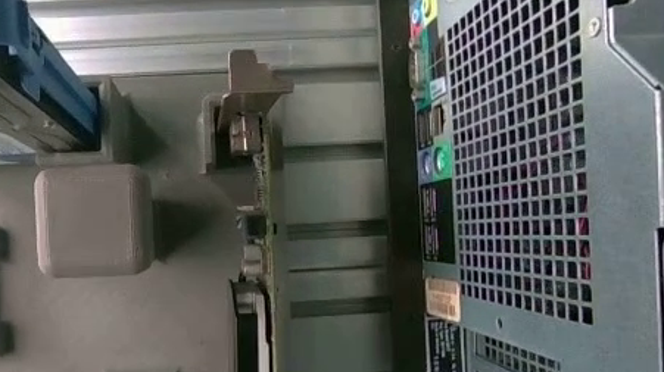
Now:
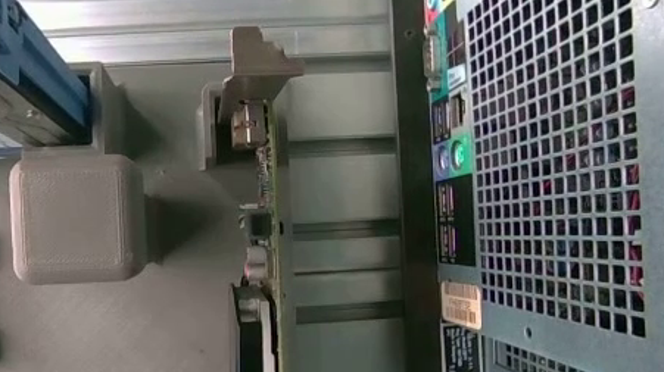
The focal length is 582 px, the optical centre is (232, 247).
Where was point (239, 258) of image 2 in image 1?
[237, 255]
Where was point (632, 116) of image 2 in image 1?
[581, 130]
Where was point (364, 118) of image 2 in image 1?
[354, 125]
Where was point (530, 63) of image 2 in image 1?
[500, 79]
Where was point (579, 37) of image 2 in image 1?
[539, 58]
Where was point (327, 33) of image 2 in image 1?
[320, 45]
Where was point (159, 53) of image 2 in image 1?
[163, 64]
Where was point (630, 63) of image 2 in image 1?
[579, 84]
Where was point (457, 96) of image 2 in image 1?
[438, 106]
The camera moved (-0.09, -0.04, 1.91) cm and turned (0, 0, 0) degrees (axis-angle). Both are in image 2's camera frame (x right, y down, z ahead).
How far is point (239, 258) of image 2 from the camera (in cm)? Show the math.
Match in image 1: (237, 255)
Lens distortion: small
Corrected for the turn = (237, 255) rotated by (0, 0, 0) degrees = (237, 255)
Parallax in y = 255 − 258 = -3 px, too small to triangulate
Estimated depth ≈ 27.3 cm
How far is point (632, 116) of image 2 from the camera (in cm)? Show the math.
Match in image 1: (581, 130)
Lens distortion: small
Corrected for the turn = (581, 130) rotated by (0, 0, 0) degrees = (581, 130)
Parallax in x = 581 − 632 = -51 px
Pixels from centre = 581 − 232 = 349 px
Depth = (focal length × move right − pixels from centre × move ahead) ÷ parallax = (582 × (-0.09) − 349 × 1.91) ÷ (-51) = (-52.38 − 666.59) ÷ (-51) = -718.97 ÷ (-51) = 14.1 cm
